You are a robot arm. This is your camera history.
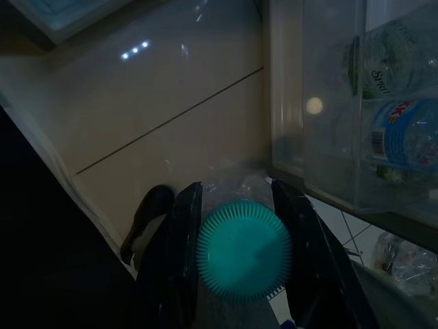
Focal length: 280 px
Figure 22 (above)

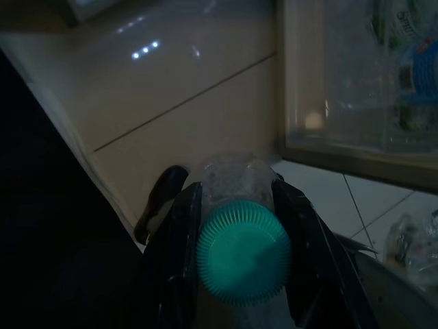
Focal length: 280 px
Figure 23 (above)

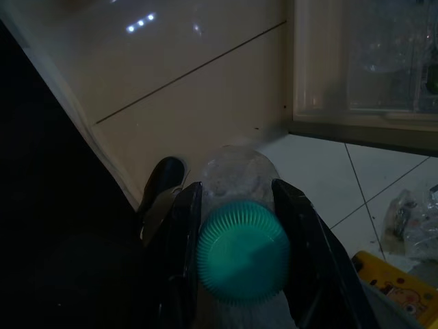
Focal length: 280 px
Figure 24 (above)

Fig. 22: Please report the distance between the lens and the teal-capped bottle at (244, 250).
About 7.9 cm

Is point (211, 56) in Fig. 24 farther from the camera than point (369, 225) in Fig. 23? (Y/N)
N

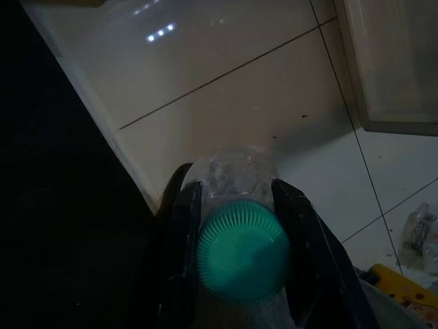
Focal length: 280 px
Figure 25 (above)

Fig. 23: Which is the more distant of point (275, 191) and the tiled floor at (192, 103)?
The tiled floor at (192, 103)

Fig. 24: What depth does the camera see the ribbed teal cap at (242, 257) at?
About 7.8 cm

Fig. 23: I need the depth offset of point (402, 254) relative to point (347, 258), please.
About 78.6 cm

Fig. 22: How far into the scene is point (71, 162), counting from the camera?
About 61.7 cm

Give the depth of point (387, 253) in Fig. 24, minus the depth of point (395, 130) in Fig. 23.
58.6 cm

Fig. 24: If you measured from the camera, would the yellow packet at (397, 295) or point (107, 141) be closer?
Point (107, 141)

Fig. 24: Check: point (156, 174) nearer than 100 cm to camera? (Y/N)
Y

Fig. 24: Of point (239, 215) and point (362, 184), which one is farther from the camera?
Point (362, 184)

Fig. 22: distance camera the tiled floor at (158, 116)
About 64.4 cm

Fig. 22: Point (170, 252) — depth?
About 7.3 cm

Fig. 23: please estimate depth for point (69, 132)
About 62.0 cm

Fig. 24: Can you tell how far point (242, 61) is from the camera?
About 67.8 cm

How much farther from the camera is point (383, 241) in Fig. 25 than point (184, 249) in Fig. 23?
79.5 cm

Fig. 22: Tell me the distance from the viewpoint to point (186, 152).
About 67.5 cm

